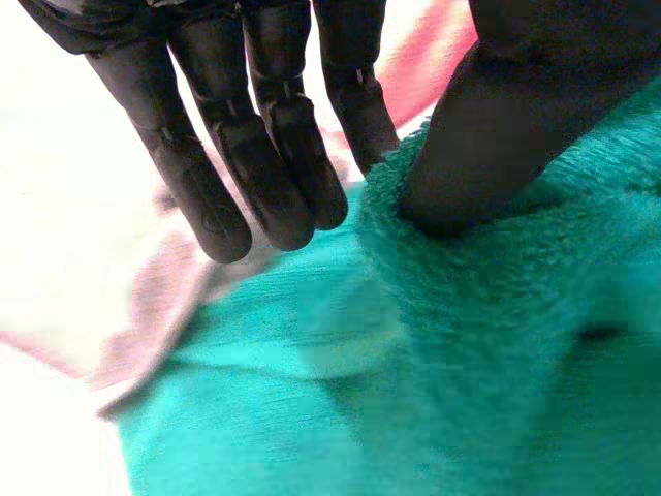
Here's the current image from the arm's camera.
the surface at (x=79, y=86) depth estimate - 46.3 cm
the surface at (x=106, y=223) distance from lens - 50.6 cm
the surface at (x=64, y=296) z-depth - 50.5 cm
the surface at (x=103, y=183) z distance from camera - 49.4 cm
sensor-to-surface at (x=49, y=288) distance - 49.7 cm
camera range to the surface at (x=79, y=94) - 46.5 cm
